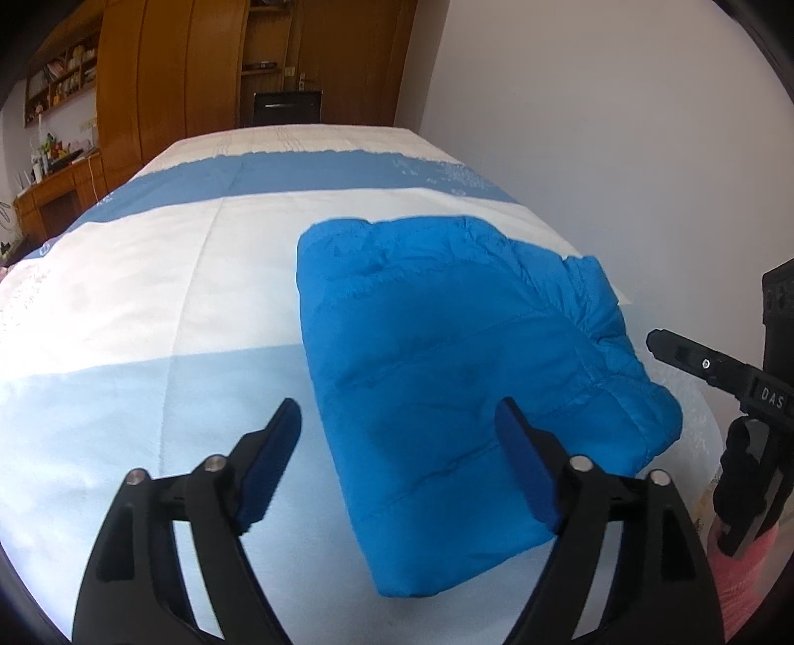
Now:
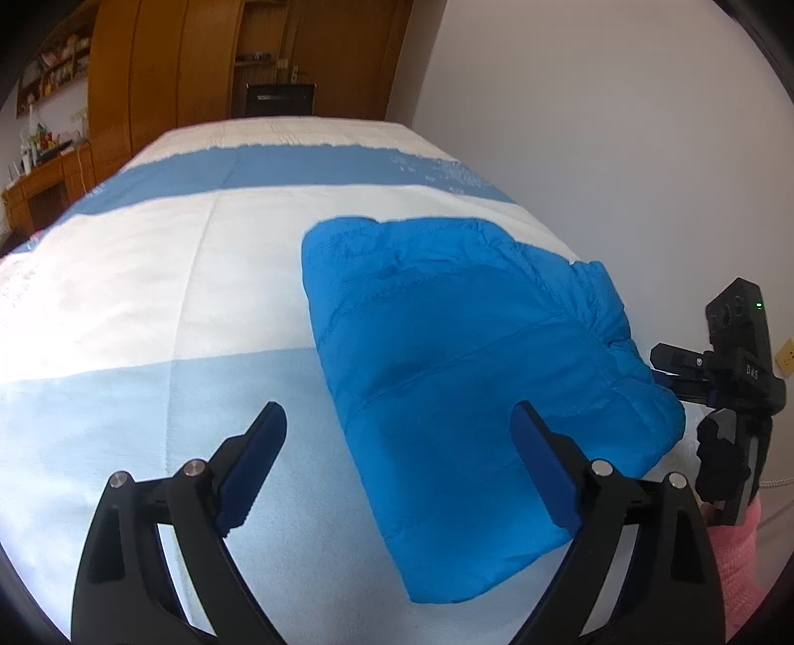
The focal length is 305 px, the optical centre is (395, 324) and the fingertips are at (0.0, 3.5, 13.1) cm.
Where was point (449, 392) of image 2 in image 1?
[421, 382]
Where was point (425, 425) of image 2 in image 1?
[393, 413]
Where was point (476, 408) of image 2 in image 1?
[447, 398]
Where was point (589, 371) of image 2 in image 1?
[572, 367]
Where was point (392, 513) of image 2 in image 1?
[362, 500]
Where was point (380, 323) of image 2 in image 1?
[360, 317]
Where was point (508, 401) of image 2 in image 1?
[485, 393]
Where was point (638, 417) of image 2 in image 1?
[625, 414]
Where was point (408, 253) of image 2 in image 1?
[395, 251]
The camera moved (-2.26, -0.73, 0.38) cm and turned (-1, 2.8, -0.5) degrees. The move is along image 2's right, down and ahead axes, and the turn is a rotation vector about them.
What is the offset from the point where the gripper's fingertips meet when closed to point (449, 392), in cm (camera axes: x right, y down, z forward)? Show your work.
In image 1: (421, 382)
Lens distortion: small
Corrected for the turn = (421, 382) rotated by (1, -2.8, 0.5) degrees = (405, 376)
Parallax in x = 405 - 449 = -44 px
Pixels from centre = 405 - 395 = 10 px
Depth = (focal length * move right - pixels from centre * move ahead) / parallax = (305 * (-2.26) - 10 * 0.38) / (-44) = (-689.3 - 3.8) / (-44) = -693.1 / (-44) = 15.8 cm
Right of the camera = (x - centre x) * depth / focal length = (449 - 395) * 15.8 / 305 = 2.8 cm
Down from the camera = (y - centre y) * depth / focal length = (392 - 324) * 15.8 / 305 = 3.5 cm
From the fingertips = (right, down, depth) - fingertips = (2.8, 3.5, 15.8) - (0.0, 3.5, 13.1) = (2.8, 0.0, 2.7) cm
Between the fingers? no
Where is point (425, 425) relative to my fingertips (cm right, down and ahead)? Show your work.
In image 1: (393, 413)
Lens distortion: small
Corrected for the turn = (393, 413) rotated by (1, -2.8, 0.5) degrees = (377, 407)
Parallax in x = 377 - 425 = -48 px
Pixels from centre = 377 - 395 = -18 px
Depth = (focal length * move right - pixels from centre * move ahead) / parallax = (305 * (-2.26) - (-18) * 0.38) / (-48) = (-689.3 - (-6.84)) / (-48) = -682.46 / (-48) = 14.2 cm
Right of the camera ≈ 1.5 cm
Down from the camera ≈ 4.9 cm
From the fingertips = (right, down, depth) - fingertips = (1.5, 4.9, 14.2) - (0.0, 3.5, 13.1) = (1.5, 1.4, 1.1) cm
Between the fingers? maybe
